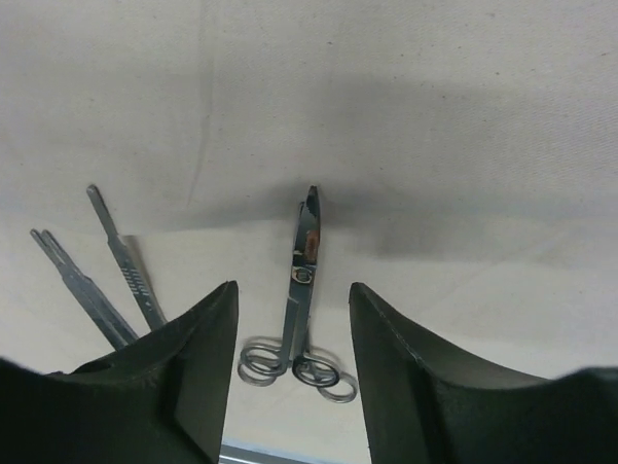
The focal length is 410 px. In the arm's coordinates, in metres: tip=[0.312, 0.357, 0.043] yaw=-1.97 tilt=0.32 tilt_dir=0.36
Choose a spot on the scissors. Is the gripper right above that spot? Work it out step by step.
Scissors: pixel (264, 360)
Going straight down, the gripper lands at: (305, 256)
Gap right in the picture ≈ -0.025 m
Gap up in the picture ≈ -0.089 m
Picture right, in the arm's axes = (cos(yaw), sin(yaw)) = (cos(-1.97), sin(-1.97)) = (-0.389, -0.921)
Picture up, in the arm's axes = (-sin(yaw), cos(yaw)) = (0.921, -0.389)
Move = gap right * picture right + gap up * picture up = -0.025 * (-0.389, -0.921) + (-0.089) * (0.921, -0.389) = (-0.072, 0.058) m
Target = tip + move = (0.312, 0.357) + (-0.072, 0.058) = (0.240, 0.415) m
Distance to move = sqrt((-0.072)^2 + 0.058^2) = 0.092 m
Lined up (within 0.02 m)? 0.092 >= 0.02, so no
